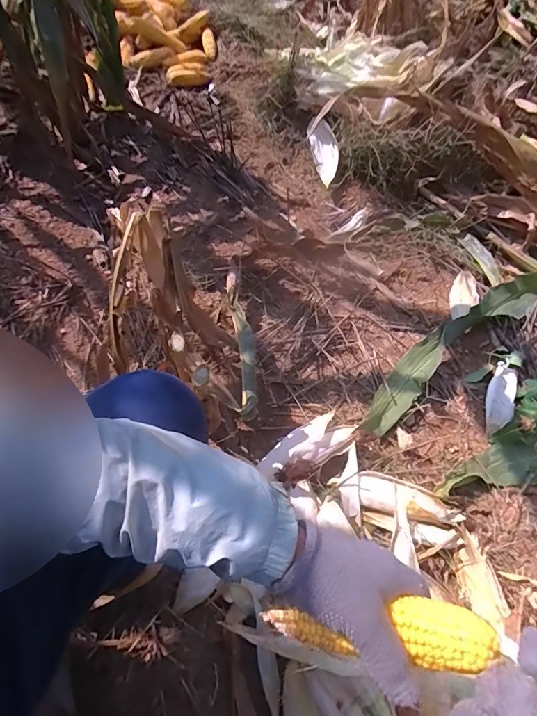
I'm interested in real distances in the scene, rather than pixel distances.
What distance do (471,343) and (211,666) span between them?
814mm

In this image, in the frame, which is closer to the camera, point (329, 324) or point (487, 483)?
point (487, 483)

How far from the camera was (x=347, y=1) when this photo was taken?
1852 mm

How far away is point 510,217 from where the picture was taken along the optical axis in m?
1.095

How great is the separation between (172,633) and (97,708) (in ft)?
0.394

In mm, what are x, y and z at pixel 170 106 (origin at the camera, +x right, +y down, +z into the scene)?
(-328, -837, 1327)

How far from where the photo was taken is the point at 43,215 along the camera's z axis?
3.444 ft

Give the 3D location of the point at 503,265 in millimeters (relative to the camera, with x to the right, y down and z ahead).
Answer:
(658, -258, 1114)

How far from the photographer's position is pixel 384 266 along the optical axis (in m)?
1.059

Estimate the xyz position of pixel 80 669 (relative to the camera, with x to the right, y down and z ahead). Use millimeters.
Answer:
(-259, 430, 550)

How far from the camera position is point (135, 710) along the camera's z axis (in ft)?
1.746

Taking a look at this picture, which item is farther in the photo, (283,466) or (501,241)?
(501,241)

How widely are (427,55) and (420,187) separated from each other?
38.7 centimetres

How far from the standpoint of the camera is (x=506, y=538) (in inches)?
27.93

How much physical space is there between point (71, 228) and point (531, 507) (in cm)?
124.8

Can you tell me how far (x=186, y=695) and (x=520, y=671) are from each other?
477mm

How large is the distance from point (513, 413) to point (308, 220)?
0.716m

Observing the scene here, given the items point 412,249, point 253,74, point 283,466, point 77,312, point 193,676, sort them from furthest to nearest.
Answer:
1. point 253,74
2. point 412,249
3. point 77,312
4. point 283,466
5. point 193,676

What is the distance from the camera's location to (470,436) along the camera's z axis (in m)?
0.842

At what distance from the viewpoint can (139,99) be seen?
1.346 m

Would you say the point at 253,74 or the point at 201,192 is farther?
the point at 253,74

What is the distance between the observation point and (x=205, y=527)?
0.260 metres

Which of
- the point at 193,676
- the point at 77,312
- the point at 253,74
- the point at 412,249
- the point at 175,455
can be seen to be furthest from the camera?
the point at 253,74
